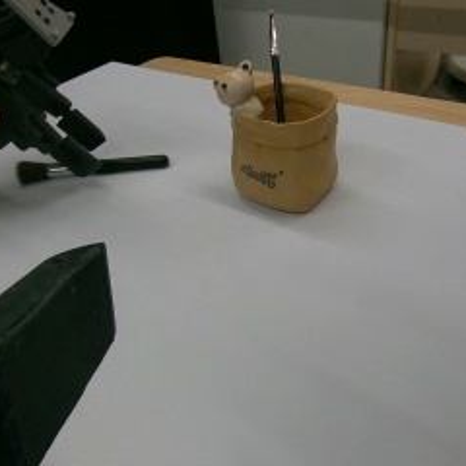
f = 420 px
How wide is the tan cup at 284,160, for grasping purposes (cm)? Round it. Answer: 7 cm
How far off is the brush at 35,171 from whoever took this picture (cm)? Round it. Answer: 40 cm
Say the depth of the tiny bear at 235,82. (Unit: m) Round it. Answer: 0.29 m
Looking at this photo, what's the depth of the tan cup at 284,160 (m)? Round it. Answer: 0.30 m
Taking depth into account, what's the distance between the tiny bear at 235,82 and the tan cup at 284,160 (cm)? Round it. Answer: 6 cm
